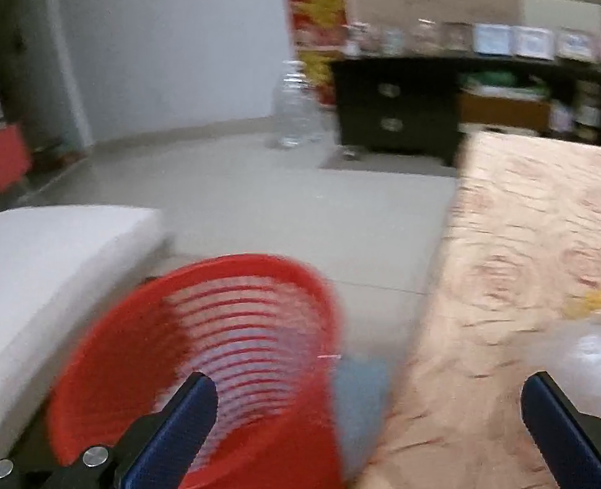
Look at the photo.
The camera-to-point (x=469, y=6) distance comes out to 1.36m.
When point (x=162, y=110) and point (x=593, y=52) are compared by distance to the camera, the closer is point (x=593, y=52).
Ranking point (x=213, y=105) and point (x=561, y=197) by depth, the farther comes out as point (x=213, y=105).
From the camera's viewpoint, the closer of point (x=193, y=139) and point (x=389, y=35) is point (x=389, y=35).
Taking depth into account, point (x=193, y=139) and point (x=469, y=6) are 1.96m apart.
